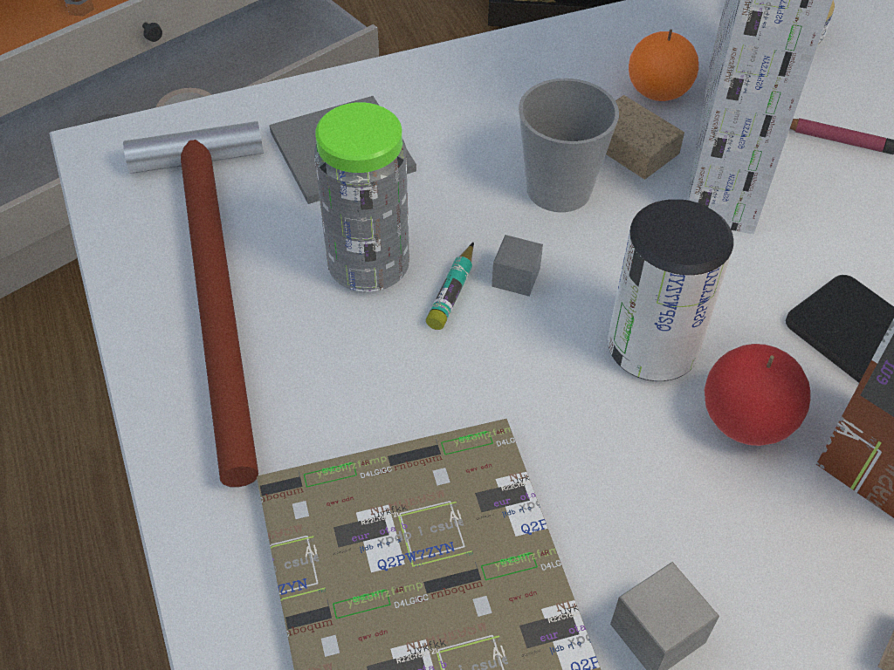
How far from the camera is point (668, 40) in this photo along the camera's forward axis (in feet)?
2.988

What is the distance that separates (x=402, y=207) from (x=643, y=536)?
27.9cm

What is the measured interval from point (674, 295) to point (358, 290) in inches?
9.54

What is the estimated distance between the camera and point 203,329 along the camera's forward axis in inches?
29.86

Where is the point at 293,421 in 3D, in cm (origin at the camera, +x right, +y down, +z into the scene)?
(-10.5, 6.0, 73.5)

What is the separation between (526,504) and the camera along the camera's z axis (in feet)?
2.234

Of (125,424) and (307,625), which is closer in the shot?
(307,625)

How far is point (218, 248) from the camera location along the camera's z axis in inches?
31.64

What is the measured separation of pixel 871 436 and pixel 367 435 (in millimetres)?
324

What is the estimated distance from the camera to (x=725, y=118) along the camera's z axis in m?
0.768

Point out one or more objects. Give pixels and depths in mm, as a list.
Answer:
- cube (663, 618): 606 mm
- can (668, 288): 676 mm

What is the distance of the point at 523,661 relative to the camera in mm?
617

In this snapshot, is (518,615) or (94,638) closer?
(518,615)

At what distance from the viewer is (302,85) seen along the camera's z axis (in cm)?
95.7

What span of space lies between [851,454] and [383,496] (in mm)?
301

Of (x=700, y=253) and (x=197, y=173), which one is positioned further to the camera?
(x=197, y=173)

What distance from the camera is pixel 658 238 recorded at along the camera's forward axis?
676 millimetres

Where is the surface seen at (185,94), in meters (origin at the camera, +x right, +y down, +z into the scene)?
(-0.443, -0.408, 1.813)
